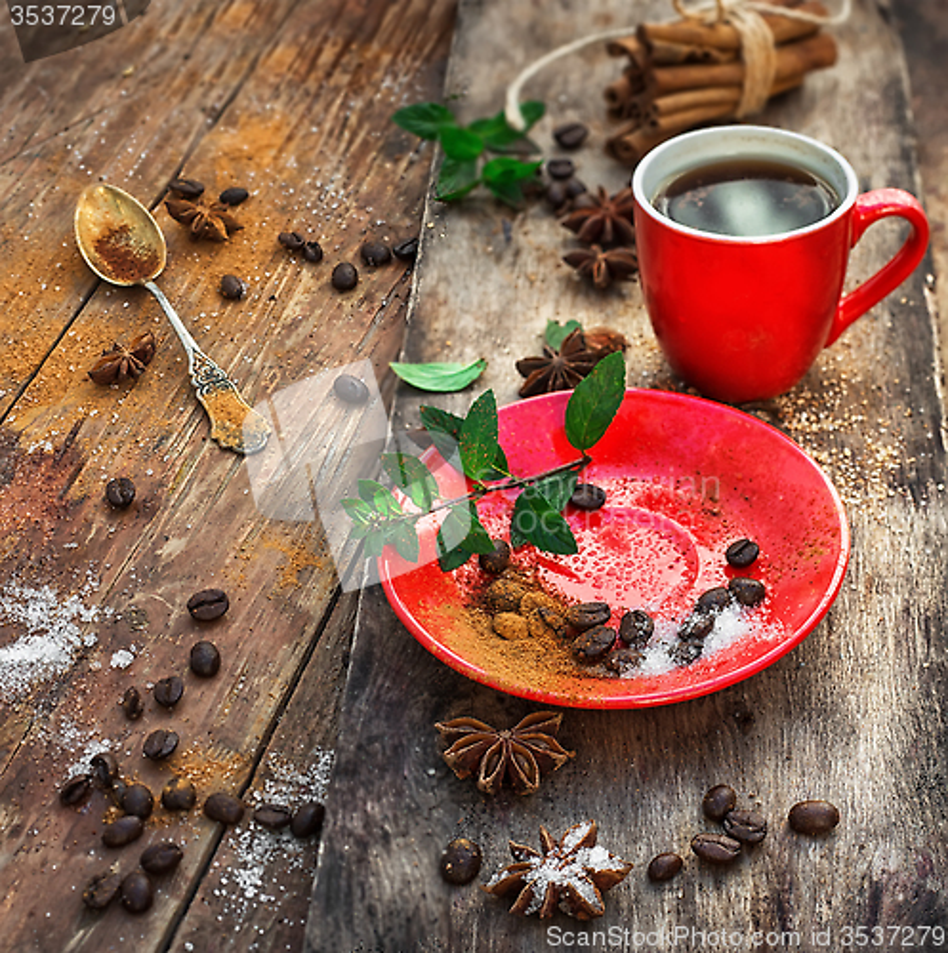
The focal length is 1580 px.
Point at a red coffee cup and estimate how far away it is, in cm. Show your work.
Position in the image: (758, 275)
Edge pixels: (655, 332), (899, 191)
Span in pixels = √((899 - 655)² + (332 - 191)²) = 282 px
Actual span ≈ 7.8 cm
Distance = focal length × actual span / span in pixels = 1580 × 7.8 / 282 = 43.7 cm
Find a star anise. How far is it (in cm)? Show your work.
Position in the image: (561, 875)
Edge pixels: (483, 889), (630, 864)
Span in pixels = √((630 - 483)² + (889 - 864)²) = 149 px
Actual span ≈ 3.4 cm
Distance = focal length × actual span / span in pixels = 1580 × 3.4 / 149 = 36.1 cm
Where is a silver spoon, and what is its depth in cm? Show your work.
Position in the image: (142, 262)
Edge pixels: (88, 187), (254, 452)
Span in pixels = √((254 - 88)² + (452 - 187)²) = 313 px
Actual span ≈ 10.1 cm
Distance = focal length × actual span / span in pixels = 1580 × 10.1 / 313 = 51.0 cm
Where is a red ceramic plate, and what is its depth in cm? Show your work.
Position in the image: (643, 551)
Edge pixels: (395, 608), (842, 506)
Span in pixels = √((842 - 395)² + (608 - 506)²) = 458 px
Actual span ≈ 12.0 cm
Distance = focal length × actual span / span in pixels = 1580 × 12.0 / 458 = 41.4 cm
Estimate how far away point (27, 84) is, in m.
0.588
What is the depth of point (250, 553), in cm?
43.7
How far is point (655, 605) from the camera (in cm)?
40.6
